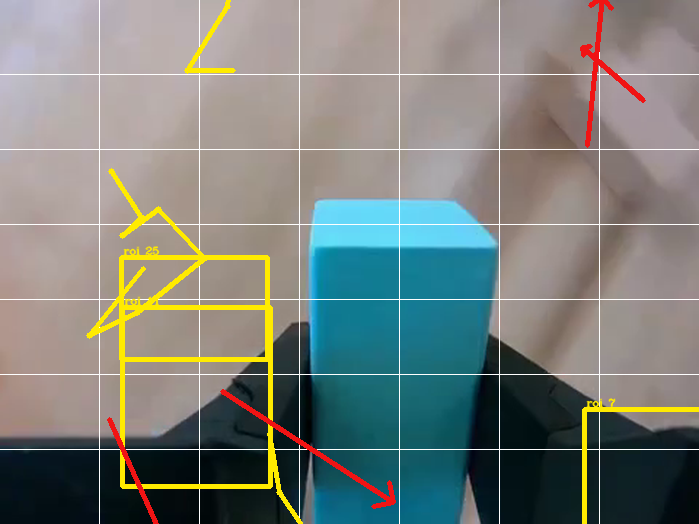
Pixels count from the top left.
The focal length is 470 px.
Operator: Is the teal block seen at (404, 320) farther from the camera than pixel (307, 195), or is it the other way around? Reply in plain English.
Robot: Probably pixel (307, 195).
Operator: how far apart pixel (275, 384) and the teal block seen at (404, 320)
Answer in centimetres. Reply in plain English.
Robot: The distance is about 2.3 cm.
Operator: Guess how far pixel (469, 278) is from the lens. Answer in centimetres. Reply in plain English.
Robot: Looks like 7.6 cm.
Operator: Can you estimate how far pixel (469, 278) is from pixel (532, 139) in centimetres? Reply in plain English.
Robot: It's about 19.2 cm.
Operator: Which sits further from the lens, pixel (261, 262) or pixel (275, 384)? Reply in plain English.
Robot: Pixel (261, 262).
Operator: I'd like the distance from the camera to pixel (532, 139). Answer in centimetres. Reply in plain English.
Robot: Depth: 24.1 cm.
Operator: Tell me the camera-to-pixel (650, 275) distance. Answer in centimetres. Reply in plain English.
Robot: The depth is 24.0 cm.
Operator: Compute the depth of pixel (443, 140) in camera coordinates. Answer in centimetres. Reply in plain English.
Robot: Maybe 23.8 cm.
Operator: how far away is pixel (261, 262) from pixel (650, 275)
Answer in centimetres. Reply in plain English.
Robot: approx 19.6 cm
